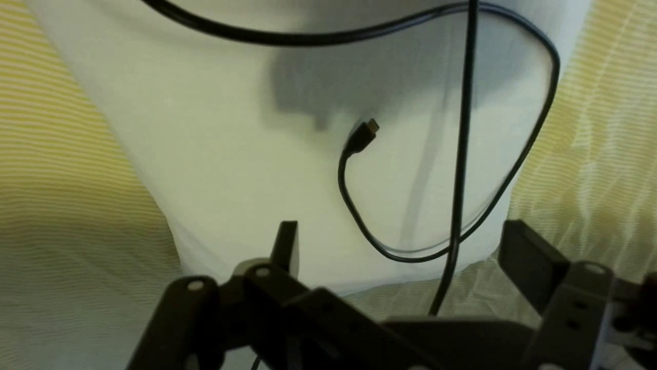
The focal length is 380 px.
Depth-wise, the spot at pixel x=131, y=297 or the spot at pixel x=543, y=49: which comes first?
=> the spot at pixel x=543, y=49
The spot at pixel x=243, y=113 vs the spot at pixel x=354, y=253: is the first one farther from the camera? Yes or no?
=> no
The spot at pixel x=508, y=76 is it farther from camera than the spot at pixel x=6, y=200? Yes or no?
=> no
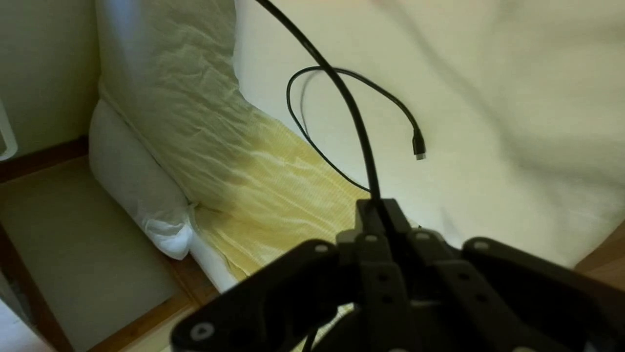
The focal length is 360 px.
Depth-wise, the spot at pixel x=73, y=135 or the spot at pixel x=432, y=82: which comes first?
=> the spot at pixel x=432, y=82
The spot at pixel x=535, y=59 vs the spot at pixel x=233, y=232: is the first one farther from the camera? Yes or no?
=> no
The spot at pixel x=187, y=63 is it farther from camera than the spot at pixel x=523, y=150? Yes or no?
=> yes
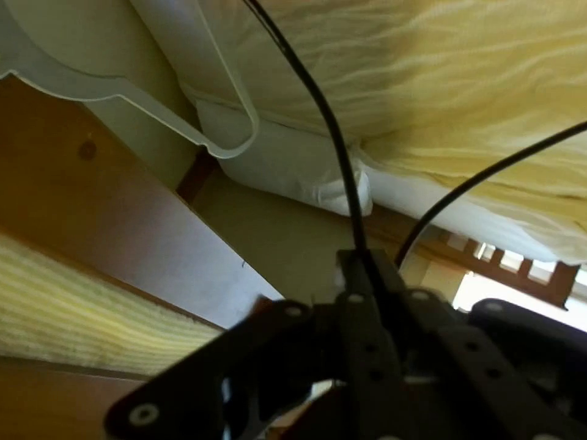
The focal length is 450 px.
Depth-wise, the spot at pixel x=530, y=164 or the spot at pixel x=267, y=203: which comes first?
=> the spot at pixel x=530, y=164
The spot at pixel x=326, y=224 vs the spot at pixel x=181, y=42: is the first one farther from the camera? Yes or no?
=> yes
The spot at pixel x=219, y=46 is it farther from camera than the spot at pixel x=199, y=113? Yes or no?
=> no
